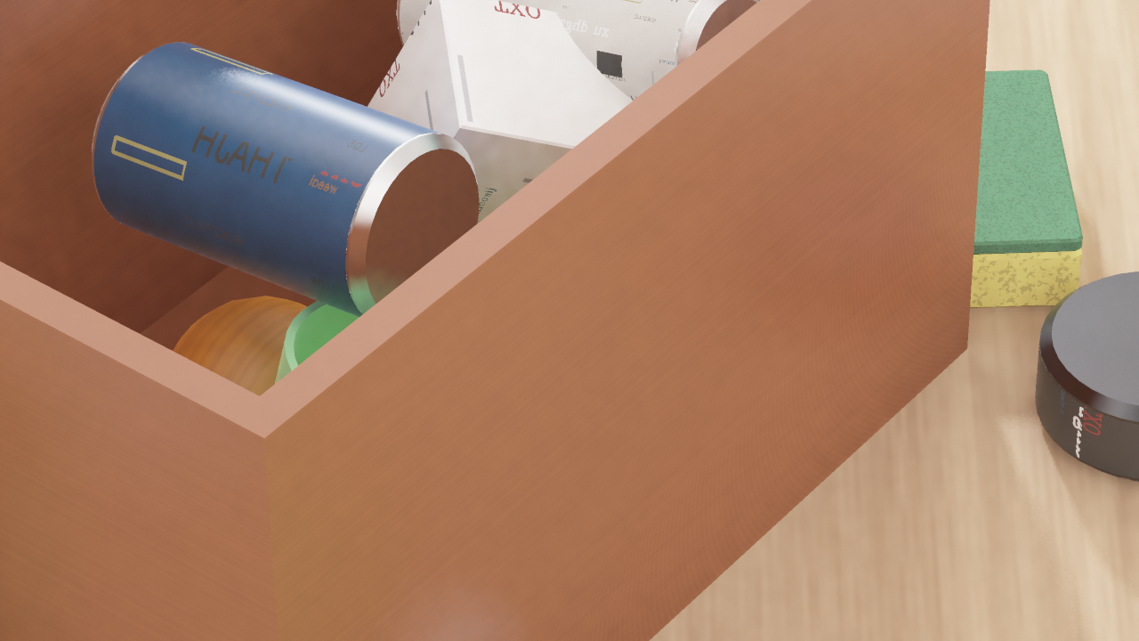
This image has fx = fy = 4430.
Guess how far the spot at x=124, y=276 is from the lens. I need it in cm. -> roughly 162 cm
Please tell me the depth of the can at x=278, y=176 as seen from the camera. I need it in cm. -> roughly 144 cm
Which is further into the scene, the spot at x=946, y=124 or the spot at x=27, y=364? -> the spot at x=946, y=124
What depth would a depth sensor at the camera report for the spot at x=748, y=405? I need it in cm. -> roughly 151 cm
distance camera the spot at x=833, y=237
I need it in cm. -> roughly 151 cm
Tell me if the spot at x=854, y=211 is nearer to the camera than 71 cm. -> no
